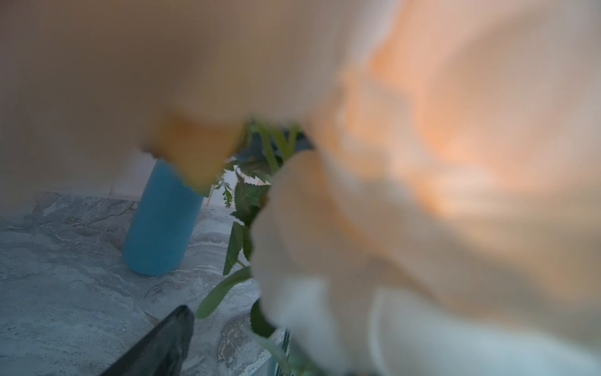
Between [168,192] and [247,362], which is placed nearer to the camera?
[168,192]

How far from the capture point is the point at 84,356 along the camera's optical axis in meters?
0.253

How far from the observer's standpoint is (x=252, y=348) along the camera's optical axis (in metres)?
0.364

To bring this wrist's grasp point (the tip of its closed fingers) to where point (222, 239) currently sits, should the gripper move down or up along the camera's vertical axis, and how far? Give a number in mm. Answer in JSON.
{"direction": "down", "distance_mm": 56}

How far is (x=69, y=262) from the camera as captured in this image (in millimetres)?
321

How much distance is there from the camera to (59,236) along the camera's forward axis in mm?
342

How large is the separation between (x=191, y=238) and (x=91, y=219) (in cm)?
17.7

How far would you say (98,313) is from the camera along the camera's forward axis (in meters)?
0.292

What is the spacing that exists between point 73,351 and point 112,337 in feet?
0.120

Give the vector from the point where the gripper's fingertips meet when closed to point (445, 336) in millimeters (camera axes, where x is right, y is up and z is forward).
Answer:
(34, 22, -48)

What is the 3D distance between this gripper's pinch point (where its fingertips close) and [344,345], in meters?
0.054

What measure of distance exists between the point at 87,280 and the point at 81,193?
206 millimetres

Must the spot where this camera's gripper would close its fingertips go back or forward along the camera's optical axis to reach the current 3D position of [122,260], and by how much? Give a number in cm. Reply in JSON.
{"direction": "forward", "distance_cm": 27.0}

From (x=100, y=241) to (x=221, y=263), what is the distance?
21.5 cm

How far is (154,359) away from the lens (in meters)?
0.069

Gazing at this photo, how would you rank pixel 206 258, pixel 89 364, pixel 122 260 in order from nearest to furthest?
1. pixel 89 364
2. pixel 122 260
3. pixel 206 258

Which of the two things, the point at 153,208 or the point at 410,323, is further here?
the point at 153,208

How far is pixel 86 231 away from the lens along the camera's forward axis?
1.216ft

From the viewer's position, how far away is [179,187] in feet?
1.025

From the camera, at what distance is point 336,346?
0.045 metres

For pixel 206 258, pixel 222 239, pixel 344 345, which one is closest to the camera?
pixel 344 345

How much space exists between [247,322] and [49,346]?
0.255 meters

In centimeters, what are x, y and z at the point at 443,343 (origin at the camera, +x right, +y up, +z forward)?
(4.7, -4.4, 6.6)

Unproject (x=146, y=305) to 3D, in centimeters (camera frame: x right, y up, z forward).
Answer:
(-23.3, -16.3, 33.2)

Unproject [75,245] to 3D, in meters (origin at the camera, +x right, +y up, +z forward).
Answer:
(-0.359, -0.078, 0.344)

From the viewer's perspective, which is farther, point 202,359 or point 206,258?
point 206,258

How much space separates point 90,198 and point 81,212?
0.148 feet
